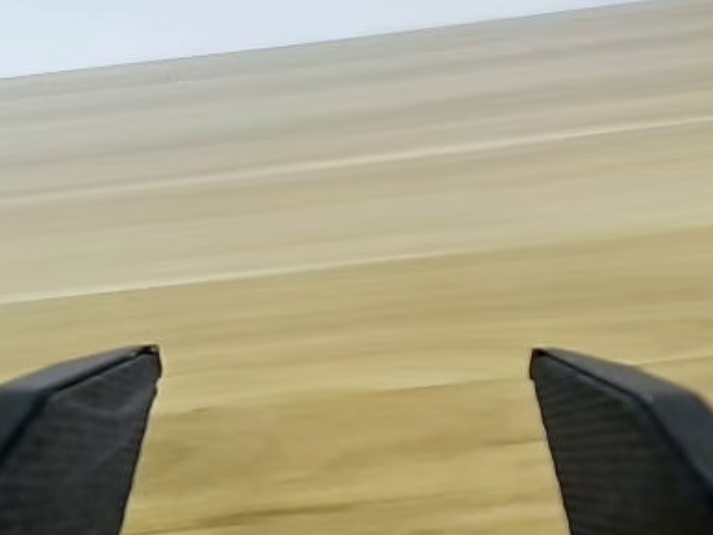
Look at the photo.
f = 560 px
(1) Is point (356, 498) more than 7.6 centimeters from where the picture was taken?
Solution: yes
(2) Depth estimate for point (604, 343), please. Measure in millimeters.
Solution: 186 millimeters
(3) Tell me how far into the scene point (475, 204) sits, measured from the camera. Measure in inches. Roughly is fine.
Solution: 11 inches
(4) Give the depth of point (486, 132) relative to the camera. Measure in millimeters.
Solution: 344 millimeters
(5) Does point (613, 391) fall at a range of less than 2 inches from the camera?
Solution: no
